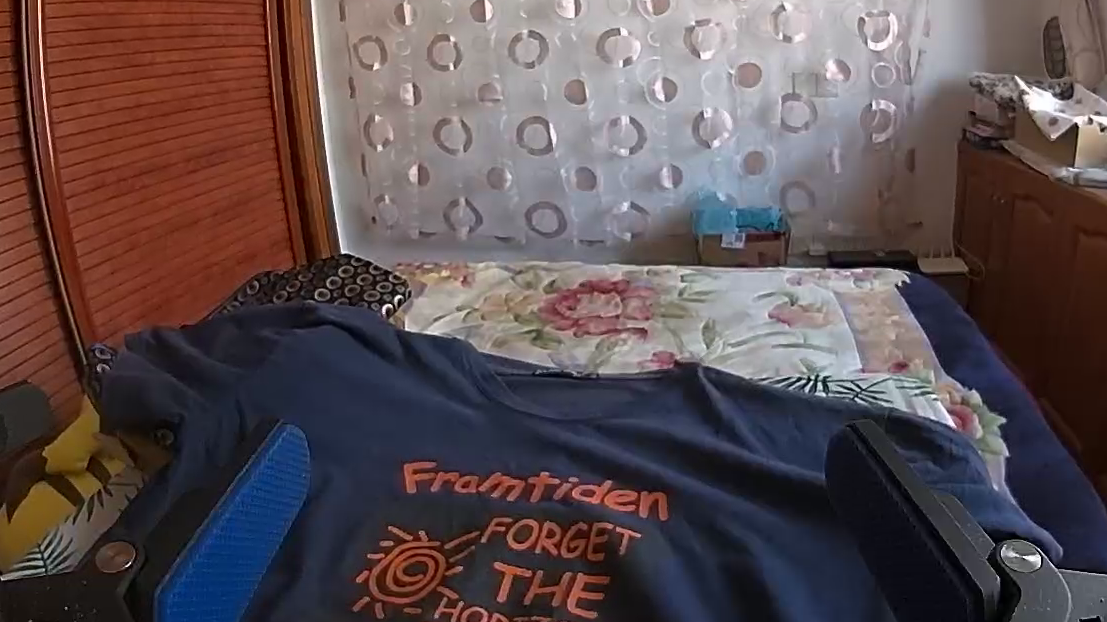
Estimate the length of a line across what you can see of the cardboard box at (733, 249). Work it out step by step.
True span: about 28.5 cm
Edges: (697, 250), (788, 248)
Apparent span = sqrt((788 - 697)^2 + (250 - 248)^2) = 91 px
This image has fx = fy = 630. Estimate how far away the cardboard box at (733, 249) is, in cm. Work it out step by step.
Distance from the camera = focal length * true span / apparent span = 630 * 28.5 / 91 = 197.3 cm
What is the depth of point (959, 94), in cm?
178.7
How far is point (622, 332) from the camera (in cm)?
117.1
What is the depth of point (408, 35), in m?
2.12
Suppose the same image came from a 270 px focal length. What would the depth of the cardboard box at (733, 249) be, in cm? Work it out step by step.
Distance from the camera = focal length * true span / apparent span = 270 * 28.5 / 91 = 84.6 cm
